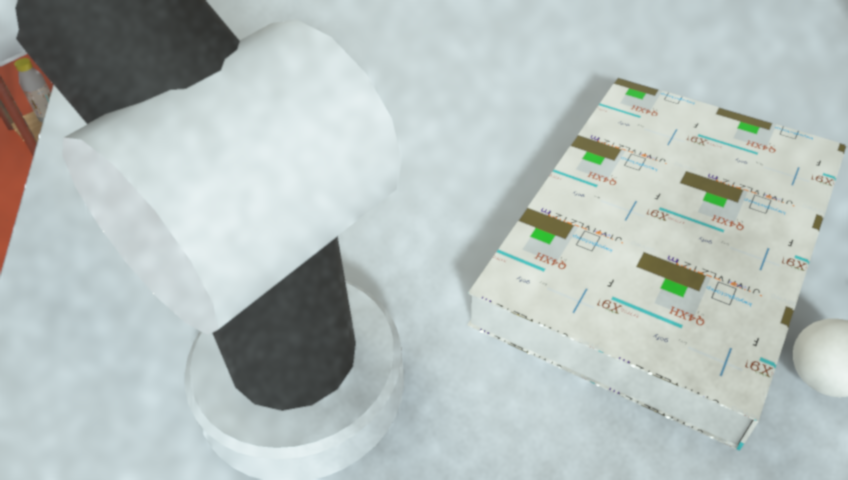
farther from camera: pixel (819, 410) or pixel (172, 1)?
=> pixel (819, 410)
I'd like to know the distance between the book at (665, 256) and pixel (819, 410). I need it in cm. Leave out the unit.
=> 12
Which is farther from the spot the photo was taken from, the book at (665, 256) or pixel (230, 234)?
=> book at (665, 256)
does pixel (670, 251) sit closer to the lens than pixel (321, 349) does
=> no
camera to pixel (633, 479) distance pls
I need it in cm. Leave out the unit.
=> 38
